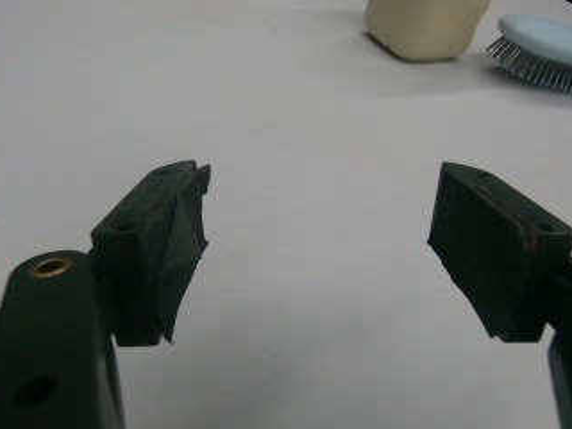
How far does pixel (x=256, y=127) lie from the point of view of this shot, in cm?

I'd say 23.3 centimetres.

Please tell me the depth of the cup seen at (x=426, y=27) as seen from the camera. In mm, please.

It's about 308 millimetres away.

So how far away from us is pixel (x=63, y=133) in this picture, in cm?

Estimated at 20.5 centimetres.

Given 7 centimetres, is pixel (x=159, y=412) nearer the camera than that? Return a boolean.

False

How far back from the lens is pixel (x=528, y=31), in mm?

Pixel (x=528, y=31) sits about 307 millimetres away.

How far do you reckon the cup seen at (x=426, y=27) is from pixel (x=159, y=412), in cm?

I'd say 32.2 centimetres.

